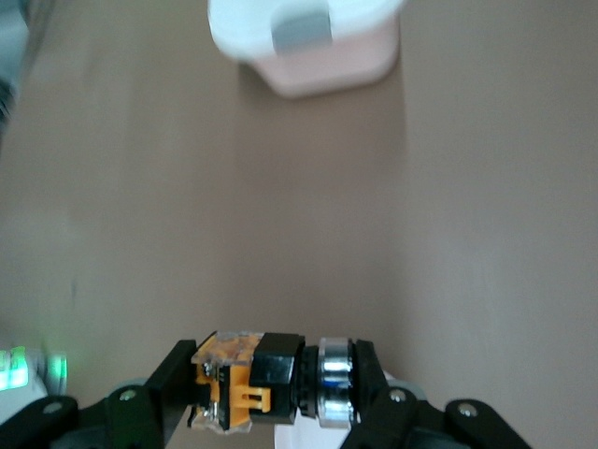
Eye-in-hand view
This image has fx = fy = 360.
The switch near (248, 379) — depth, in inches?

5.4 inches or so.

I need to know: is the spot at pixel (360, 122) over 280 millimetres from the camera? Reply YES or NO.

YES

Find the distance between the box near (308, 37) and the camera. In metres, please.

0.415 metres, roughly.

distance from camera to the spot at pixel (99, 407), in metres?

I'd estimate 0.113 metres.

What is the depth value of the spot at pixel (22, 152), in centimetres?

Estimated at 73.1 centimetres.

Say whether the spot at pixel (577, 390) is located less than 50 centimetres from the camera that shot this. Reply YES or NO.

YES

